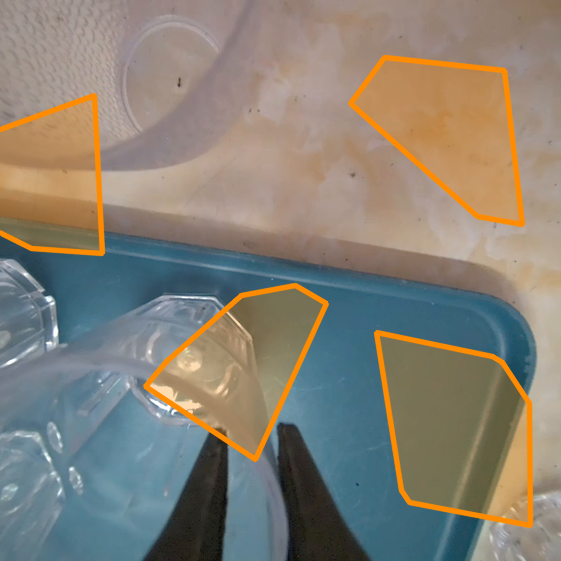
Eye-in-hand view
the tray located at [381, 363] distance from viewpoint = 163 millimetres.
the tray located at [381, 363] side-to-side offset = Right 67 millimetres.
